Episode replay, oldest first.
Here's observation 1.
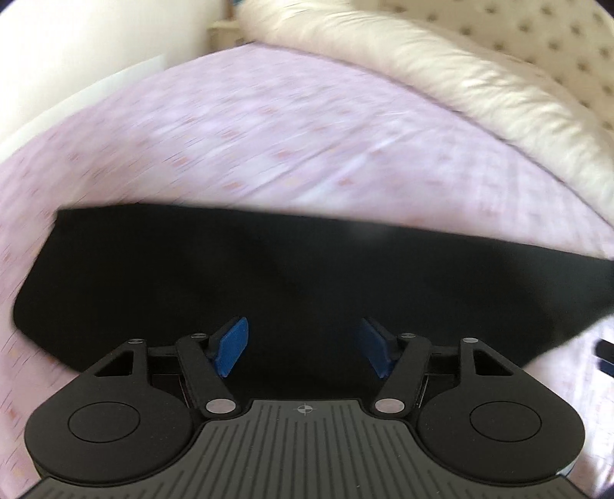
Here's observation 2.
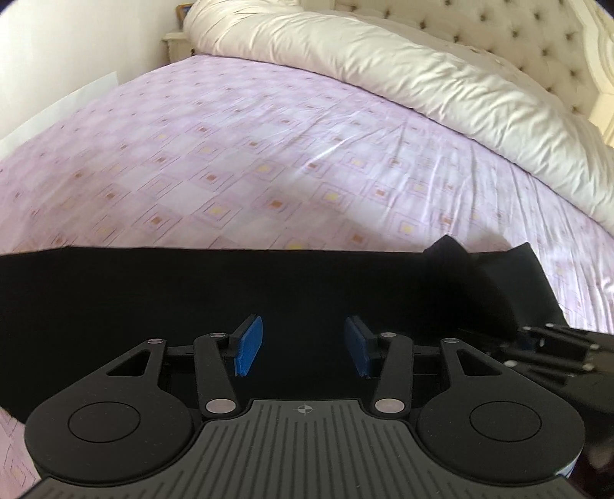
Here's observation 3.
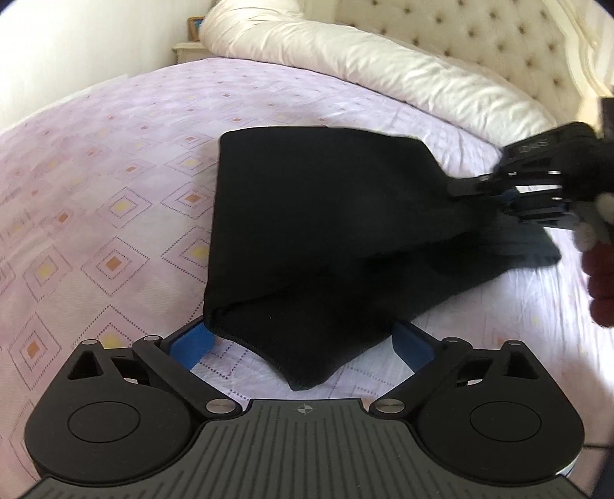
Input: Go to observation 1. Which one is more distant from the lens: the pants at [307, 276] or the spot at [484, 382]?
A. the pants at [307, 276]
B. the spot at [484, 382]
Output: A
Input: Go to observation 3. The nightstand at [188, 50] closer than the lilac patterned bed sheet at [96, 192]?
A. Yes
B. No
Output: B
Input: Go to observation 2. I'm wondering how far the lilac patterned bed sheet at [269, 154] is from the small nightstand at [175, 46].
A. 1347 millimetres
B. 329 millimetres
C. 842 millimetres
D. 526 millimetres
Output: A
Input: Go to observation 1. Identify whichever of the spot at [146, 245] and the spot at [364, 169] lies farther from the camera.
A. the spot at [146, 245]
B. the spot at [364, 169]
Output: B
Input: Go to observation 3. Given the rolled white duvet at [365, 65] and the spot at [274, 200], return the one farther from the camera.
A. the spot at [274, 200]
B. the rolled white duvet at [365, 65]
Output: B
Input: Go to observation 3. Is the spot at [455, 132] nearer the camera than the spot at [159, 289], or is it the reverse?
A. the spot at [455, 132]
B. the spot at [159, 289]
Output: B
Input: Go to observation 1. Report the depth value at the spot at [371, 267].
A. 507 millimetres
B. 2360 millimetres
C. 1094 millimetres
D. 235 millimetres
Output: D
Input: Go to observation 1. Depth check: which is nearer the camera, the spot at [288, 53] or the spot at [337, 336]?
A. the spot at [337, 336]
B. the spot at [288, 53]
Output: A
